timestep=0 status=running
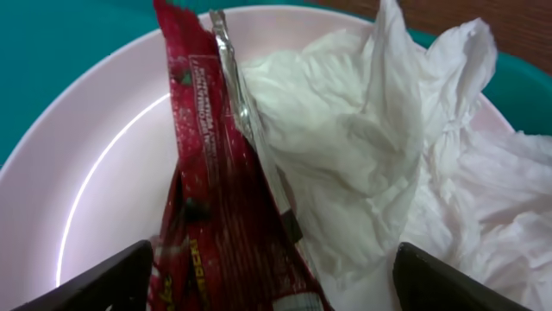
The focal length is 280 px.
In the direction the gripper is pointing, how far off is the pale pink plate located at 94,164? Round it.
That'd be 2 centimetres.
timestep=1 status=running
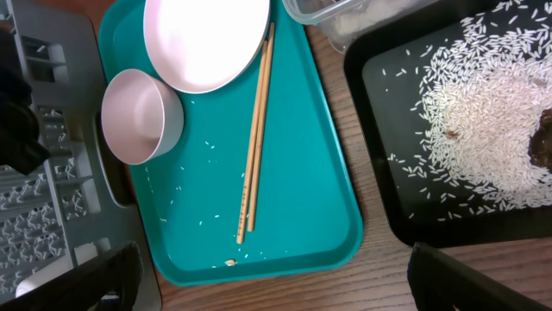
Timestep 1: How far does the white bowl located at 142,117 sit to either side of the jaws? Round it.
It comes to 19 centimetres to the left.
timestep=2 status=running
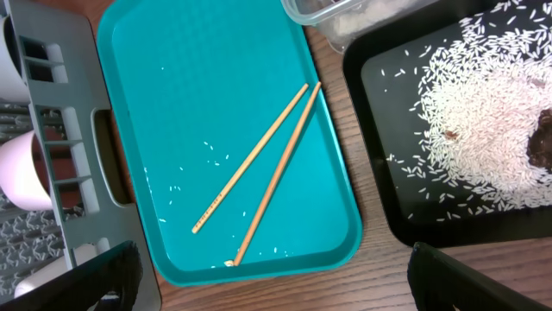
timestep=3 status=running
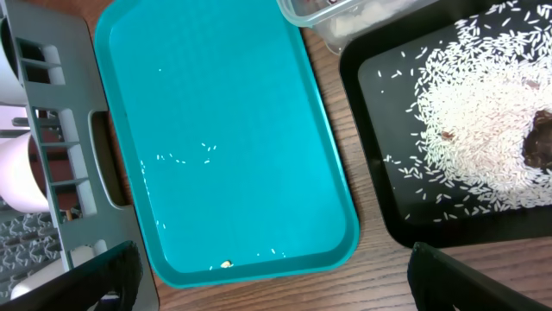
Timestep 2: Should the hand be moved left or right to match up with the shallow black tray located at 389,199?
From what I can see, right.
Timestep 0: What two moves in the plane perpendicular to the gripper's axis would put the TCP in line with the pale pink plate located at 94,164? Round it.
7 centimetres to the left and 2 centimetres up, roughly.
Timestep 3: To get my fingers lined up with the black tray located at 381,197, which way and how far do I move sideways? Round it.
Around 10 centimetres to the right.
